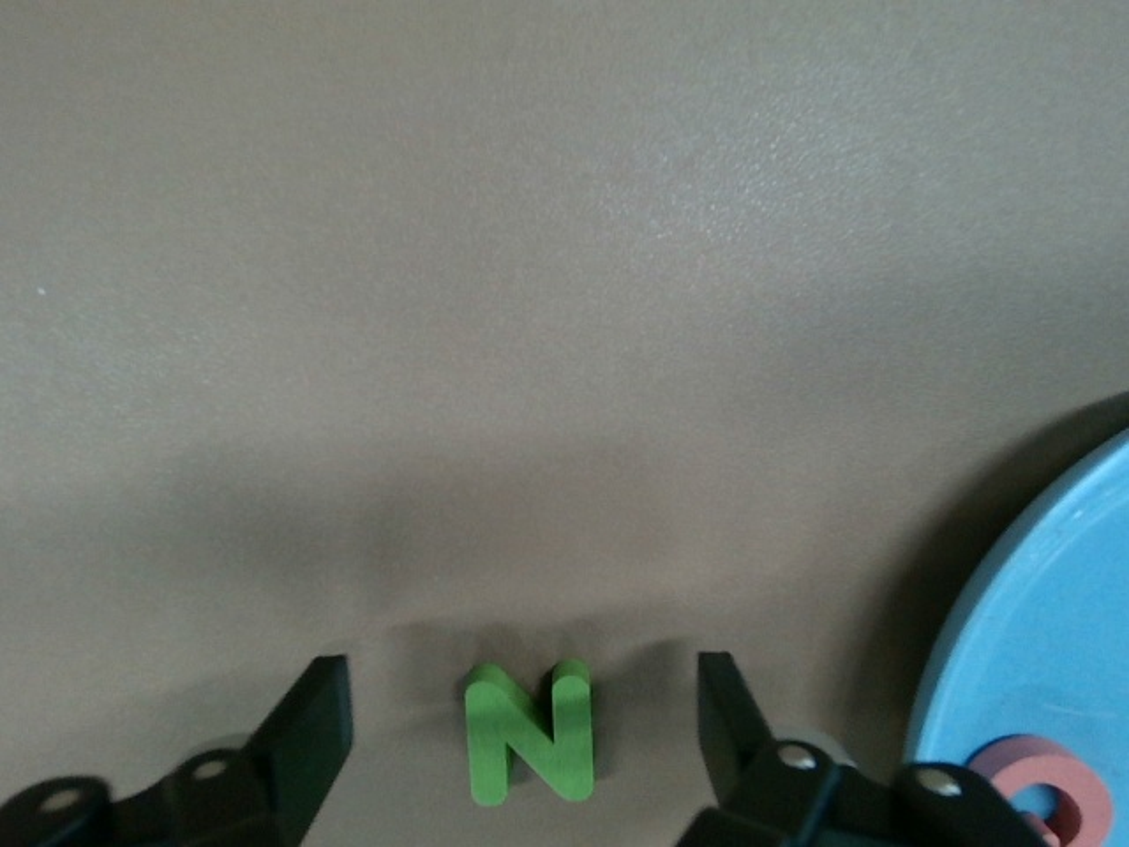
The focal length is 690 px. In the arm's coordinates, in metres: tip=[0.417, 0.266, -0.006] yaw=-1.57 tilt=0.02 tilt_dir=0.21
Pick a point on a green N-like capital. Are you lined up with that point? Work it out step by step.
Green N-like capital: at (503, 719)
Spot straight below the gripper: (523, 674)
Offset right in the image: about -0.004 m
Offset up in the image: about -0.007 m
Image right, in the arm's axes = (cos(yaw), sin(yaw)) = (cos(-1.57), sin(-1.57)) = (0.001, -1.000)
Image up, in the arm's axes = (-sin(yaw), cos(yaw)) = (1.000, 0.001)
Move = offset right * image right + offset up * image up = -0.004 * (0.001, -1.000) + (-0.007) * (1.000, 0.001) = (-0.007, 0.004) m
Target = tip + move = (0.417, 0.266) + (-0.007, 0.004) = (0.410, 0.270) m
Length of the move = sqrt((-0.007)^2 + 0.004^2) = 0.008 m
Lined up (within 0.02 m)? 0.008 < 0.02, so yes
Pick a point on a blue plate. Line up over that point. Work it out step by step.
Blue plate: at (1029, 653)
Spot straight below the gripper: (523, 674)
Offset right in the image: about 0.121 m
Offset up in the image: about 0.004 m
Image right, in the arm's axes = (cos(yaw), sin(yaw)) = (cos(-1.57), sin(-1.57)) = (0.001, -1.000)
Image up, in the arm's axes = (-sin(yaw), cos(yaw)) = (1.000, 0.001)
Move = offset right * image right + offset up * image up = 0.121 * (0.001, -1.000) + 0.004 * (1.000, 0.001) = (0.004, -0.121) m
Target = tip + move = (0.417, 0.266) + (0.004, -0.121) = (0.421, 0.145) m
Length of the move = sqrt(0.004^2 + (-0.121)^2) = 0.121 m
Lined up already (within 0.02 m)? 0.121 >= 0.02, so no
